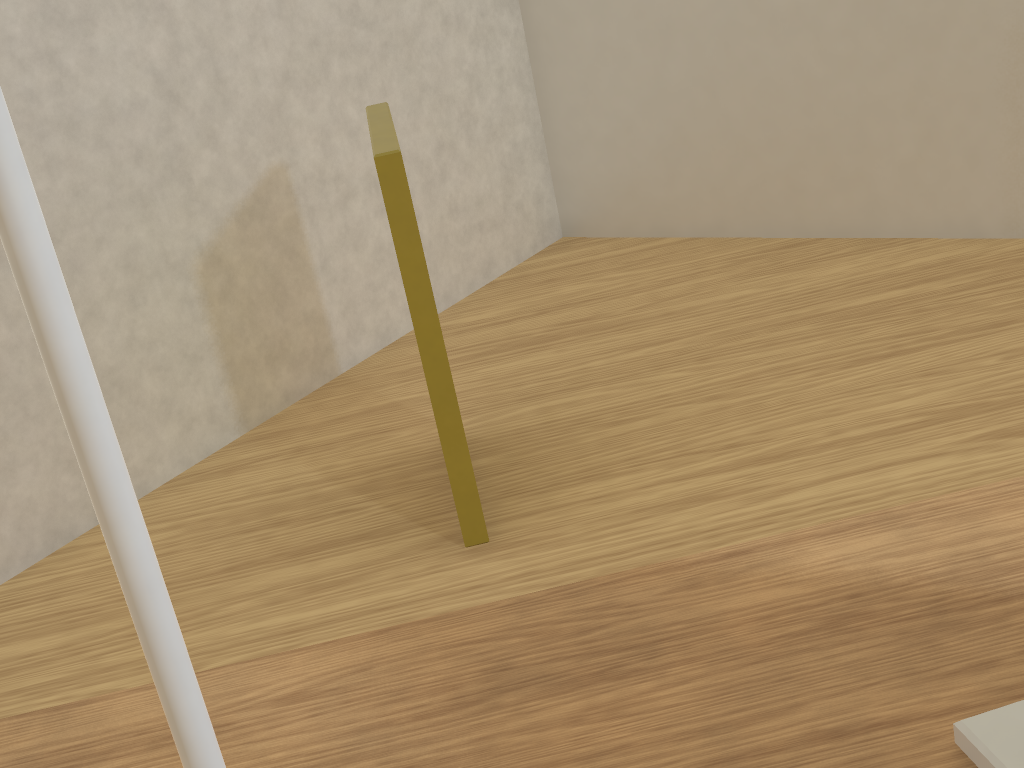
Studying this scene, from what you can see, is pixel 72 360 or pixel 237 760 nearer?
pixel 72 360

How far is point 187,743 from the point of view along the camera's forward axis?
0.310 m

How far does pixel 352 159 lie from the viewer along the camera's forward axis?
358.3cm

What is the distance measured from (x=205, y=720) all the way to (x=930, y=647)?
320 mm

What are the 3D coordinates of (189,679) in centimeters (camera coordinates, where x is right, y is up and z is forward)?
(-7.3, -6.6, 30.6)

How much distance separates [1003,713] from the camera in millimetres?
467

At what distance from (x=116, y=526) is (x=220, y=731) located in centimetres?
30.6

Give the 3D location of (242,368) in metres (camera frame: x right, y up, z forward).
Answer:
(-0.657, 0.038, 3.319)

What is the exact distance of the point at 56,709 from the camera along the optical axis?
612 mm

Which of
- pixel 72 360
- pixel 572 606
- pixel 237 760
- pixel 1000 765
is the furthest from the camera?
pixel 572 606

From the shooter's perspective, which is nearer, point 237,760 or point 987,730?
point 987,730

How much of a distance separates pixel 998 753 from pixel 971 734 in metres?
0.013

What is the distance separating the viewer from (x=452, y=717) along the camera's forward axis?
54.8cm

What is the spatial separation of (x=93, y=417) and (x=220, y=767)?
0.299 ft

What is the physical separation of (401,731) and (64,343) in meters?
0.312

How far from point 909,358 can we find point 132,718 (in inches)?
102.91

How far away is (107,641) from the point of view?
250.8 cm

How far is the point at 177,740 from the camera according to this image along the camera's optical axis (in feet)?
1.019

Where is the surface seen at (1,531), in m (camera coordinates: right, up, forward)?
(-1.054, -0.304, 2.811)

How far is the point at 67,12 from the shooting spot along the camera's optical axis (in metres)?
2.857

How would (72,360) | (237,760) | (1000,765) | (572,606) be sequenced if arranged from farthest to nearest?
1. (572,606)
2. (237,760)
3. (1000,765)
4. (72,360)

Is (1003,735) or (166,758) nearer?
(1003,735)

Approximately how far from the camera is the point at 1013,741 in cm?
45.3
